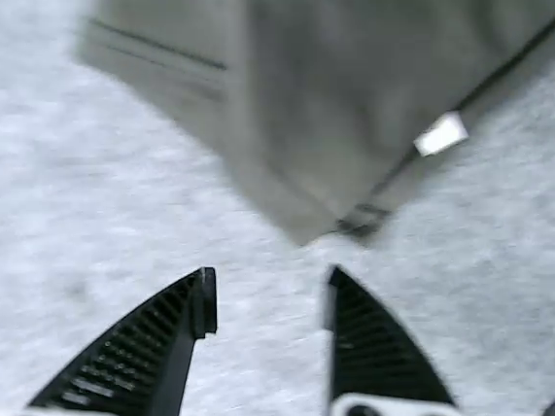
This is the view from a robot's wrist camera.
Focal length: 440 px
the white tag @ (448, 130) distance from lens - 17.2 cm
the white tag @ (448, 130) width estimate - 1.1 cm
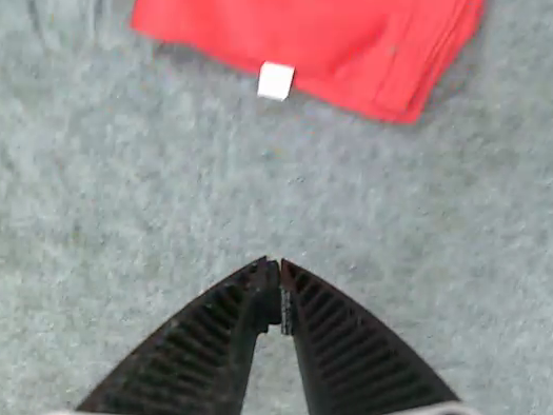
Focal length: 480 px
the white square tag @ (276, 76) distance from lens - 23.9 cm
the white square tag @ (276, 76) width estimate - 1.6 cm
